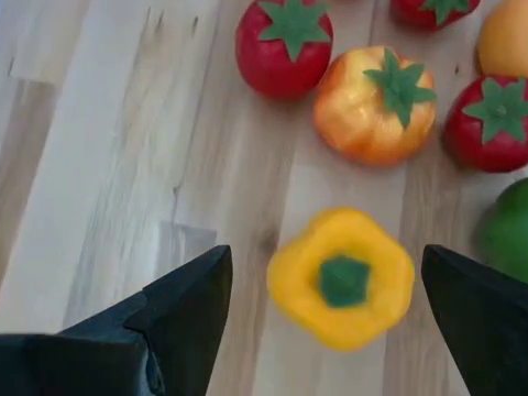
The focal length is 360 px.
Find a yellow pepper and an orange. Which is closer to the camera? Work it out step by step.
Yellow pepper: at (341, 271), depth ≈ 18.0 cm
Orange: at (525, 36), depth ≈ 25.0 cm
Comparison: 18.0 < 25.0
Closer: yellow pepper
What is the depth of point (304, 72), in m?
0.224
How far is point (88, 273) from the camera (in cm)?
23.8
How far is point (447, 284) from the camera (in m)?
0.092
